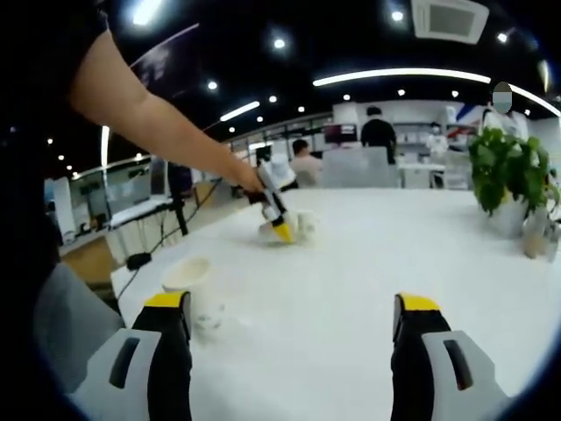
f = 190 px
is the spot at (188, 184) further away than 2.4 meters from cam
yes
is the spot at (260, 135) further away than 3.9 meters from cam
yes
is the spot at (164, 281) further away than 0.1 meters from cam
yes
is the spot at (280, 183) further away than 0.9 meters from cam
no
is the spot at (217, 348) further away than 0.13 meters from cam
yes
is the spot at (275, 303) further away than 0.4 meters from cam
no
